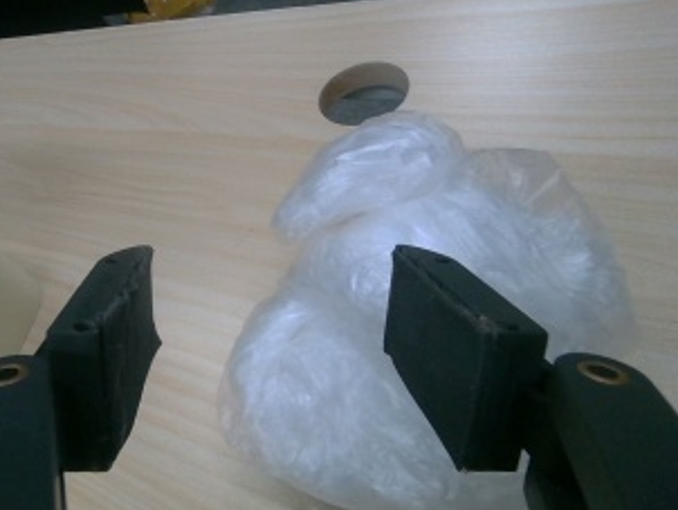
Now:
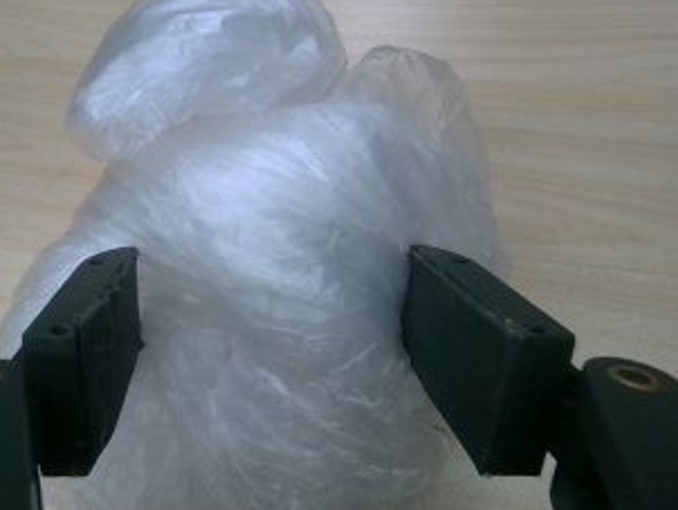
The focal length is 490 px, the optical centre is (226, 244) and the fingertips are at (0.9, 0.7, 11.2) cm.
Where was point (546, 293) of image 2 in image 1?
out of view
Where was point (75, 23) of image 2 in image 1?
[254, 105]
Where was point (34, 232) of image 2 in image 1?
[230, 277]
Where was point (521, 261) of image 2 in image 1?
[667, 324]
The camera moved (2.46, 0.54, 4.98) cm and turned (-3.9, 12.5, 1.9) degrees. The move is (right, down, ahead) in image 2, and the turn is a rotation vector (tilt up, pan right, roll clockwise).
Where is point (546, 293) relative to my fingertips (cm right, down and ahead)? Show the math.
In image 1: out of view, so can't triangulate
Depth by eye ≈ 14.2 cm
Right of the camera = (x − centre x) × depth / focal length = (546 − 226) × 14.2 / 490 = 9.3 cm
Down from the camera = (y − centre y) × depth / focal length = (293 − 244) × 14.2 / 490 = 1.4 cm
From the fingertips = (right, down, depth) − fingertips = (9.3, 1.4, 14.2) − (0.9, 0.7, 11.2) = (8.4, 0.7, 3.0) cm
Would the fingertips close on that exact spot? no
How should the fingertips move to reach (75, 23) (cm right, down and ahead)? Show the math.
In image 1: (254, 105)
Lens distortion: small
Without the rotation = (254, 105) rotated by (3.9, -12.5, -1.9) degrees = (140, 67)
Parallax in x = 140 − 75 = 65 px
Pixels from centre = 140 − 226 = -86 px
Depth = (focal length × move right − pixels from centre × move ahead) / parallax = (490 × 2.46 − (-86) × 4.98) / 65 = (1205.4 − (-428.28)) / 65 = 1633.68 / 65 = 25.1 cm
Right of the camera = (x − centre x) × depth / focal length = (75 − 226) × 25.1 / 490 = -7.7 cm
Down from the camera = (y − centre y) × depth / focal length = (23 − 244) × 25.1 / 490 = -11.3 cm
From the fingertips = (right, down, depth) − fingertips = (-7.7, -11.3, 25.1) − (0.9, 0.7, 11.2) = (-8.6, -12.0, 13.9) cm
Would the fingertips close on that exact spot? no
